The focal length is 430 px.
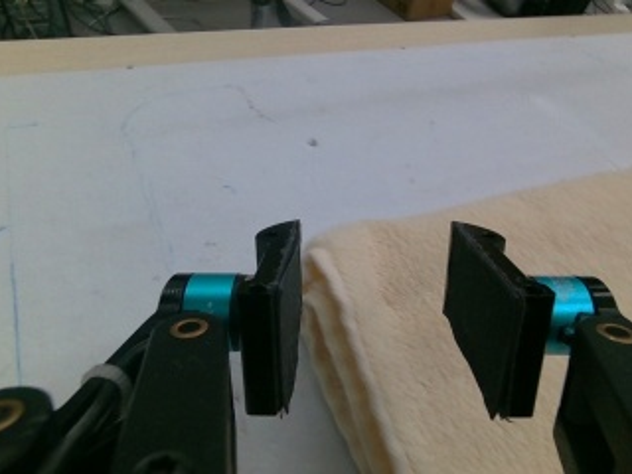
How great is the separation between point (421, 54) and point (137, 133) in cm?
22.6

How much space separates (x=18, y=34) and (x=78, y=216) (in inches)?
59.58

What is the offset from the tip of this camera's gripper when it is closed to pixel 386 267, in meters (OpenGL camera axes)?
(0.011, -0.004, -0.041)

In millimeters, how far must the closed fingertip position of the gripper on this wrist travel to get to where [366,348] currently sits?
32

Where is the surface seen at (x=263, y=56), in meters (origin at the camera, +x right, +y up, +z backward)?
(-0.036, 0.125, -0.297)

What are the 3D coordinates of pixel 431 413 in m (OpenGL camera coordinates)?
(0.034, -0.052, -0.125)

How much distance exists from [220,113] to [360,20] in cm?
181.3

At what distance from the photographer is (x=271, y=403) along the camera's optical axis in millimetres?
78

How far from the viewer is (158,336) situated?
0.067 meters

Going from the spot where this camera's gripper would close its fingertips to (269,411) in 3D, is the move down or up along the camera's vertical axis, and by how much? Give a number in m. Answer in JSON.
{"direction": "down", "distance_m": 0.024}

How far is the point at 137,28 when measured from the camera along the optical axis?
1.523m

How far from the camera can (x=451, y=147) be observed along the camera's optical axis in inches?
10.16

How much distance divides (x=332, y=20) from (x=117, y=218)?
1837 mm

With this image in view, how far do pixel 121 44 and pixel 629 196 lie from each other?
12.13 inches

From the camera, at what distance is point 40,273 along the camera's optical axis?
16.6 cm

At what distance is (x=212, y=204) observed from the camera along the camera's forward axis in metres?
0.200

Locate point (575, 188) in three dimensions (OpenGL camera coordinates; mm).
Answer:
(122, 23, -195)

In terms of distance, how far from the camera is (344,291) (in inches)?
5.43

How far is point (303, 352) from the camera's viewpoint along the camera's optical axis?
6.28 inches

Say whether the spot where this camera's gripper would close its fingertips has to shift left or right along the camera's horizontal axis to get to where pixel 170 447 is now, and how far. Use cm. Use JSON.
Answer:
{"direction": "left", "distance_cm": 3.1}

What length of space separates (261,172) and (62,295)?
103 millimetres

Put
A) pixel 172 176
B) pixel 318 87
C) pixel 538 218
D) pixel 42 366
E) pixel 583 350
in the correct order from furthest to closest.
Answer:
pixel 318 87
pixel 172 176
pixel 538 218
pixel 42 366
pixel 583 350

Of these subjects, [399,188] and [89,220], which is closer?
[89,220]

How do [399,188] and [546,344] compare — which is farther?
[399,188]

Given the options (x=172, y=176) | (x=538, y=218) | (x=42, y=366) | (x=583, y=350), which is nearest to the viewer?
(x=583, y=350)

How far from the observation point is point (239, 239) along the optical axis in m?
0.190

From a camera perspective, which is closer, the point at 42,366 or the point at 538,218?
the point at 42,366
